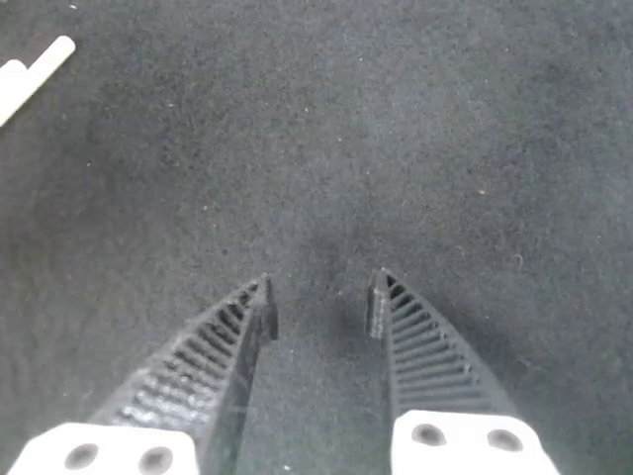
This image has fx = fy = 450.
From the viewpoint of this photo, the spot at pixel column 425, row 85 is 150 millimetres away.
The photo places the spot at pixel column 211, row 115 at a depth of 154 millimetres.
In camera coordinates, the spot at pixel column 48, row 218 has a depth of 154 millimetres.
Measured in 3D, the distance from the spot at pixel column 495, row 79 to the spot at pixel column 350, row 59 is 48 millimetres.
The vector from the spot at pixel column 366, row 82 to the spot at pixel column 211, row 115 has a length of 54 millimetres.
